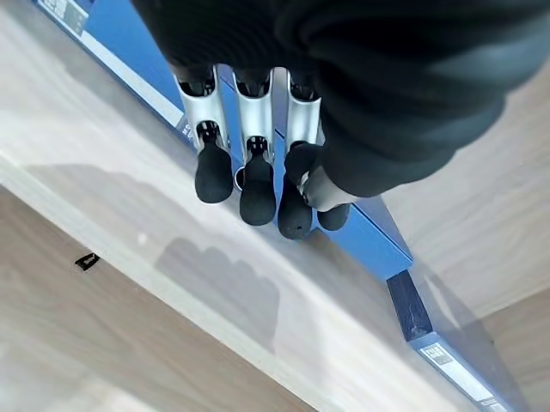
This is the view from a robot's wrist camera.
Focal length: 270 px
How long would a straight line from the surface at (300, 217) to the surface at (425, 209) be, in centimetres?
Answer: about 44cm
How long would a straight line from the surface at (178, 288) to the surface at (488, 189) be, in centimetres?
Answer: about 51cm
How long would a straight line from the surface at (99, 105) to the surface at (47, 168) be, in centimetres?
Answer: about 8cm
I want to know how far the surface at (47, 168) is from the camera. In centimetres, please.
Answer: about 13cm
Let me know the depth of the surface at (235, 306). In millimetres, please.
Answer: about 164mm
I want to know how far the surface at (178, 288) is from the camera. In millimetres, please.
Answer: about 147mm
